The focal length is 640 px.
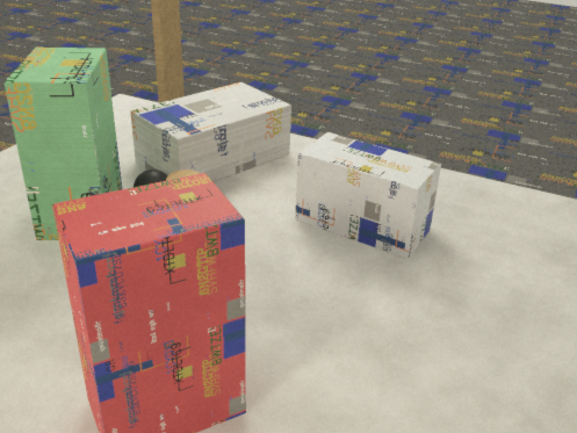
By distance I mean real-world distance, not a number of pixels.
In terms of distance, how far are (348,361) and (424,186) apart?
18.0 centimetres

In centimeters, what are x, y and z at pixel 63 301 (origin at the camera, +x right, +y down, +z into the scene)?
(-18.6, 7.0, 53.5)

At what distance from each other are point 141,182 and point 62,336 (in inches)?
7.50

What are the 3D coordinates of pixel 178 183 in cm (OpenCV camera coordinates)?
(-6.7, -2.0, 38.7)

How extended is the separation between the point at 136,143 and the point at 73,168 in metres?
0.166

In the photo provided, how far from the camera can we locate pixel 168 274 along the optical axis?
35.0 cm

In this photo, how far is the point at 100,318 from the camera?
13.50 inches

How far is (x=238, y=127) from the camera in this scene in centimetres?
70.3

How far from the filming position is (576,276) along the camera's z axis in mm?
583

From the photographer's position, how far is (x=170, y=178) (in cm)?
62.5

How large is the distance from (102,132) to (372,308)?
0.961 feet

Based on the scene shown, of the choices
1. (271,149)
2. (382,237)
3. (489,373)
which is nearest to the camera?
(489,373)

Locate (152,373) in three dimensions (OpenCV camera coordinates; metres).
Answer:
(-0.080, 0.092, 0.380)

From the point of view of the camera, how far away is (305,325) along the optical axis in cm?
51.7

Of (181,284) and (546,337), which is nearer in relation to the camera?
(181,284)

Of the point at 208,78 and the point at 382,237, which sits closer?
the point at 382,237

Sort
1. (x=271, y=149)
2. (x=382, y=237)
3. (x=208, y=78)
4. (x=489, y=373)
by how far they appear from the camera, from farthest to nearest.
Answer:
1. (x=208, y=78)
2. (x=271, y=149)
3. (x=382, y=237)
4. (x=489, y=373)

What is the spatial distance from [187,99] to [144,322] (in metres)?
0.437

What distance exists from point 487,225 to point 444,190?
0.077 metres

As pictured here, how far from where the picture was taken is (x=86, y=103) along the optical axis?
53.8cm

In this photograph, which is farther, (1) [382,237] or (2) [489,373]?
(1) [382,237]

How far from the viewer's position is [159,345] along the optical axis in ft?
1.220

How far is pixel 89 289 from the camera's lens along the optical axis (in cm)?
33.1
